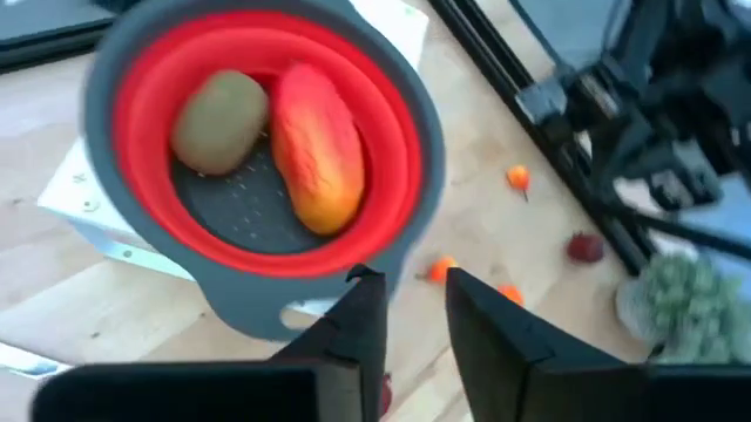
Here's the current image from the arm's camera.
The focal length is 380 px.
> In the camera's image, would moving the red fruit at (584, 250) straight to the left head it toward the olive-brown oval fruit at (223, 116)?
yes
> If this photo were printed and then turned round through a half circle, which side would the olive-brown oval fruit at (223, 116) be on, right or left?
right
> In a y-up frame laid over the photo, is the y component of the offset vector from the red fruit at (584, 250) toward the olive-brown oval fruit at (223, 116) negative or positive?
positive
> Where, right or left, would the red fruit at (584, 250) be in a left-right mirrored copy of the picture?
left
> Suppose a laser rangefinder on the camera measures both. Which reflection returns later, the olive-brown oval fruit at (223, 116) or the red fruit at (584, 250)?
the red fruit
